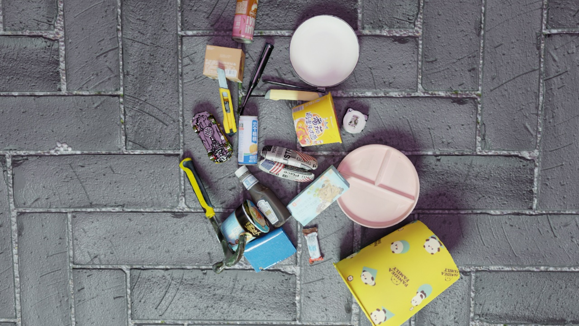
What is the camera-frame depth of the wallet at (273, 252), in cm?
116.3
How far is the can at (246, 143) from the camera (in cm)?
114.7
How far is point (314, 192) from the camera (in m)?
1.12
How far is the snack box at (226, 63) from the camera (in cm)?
111.1
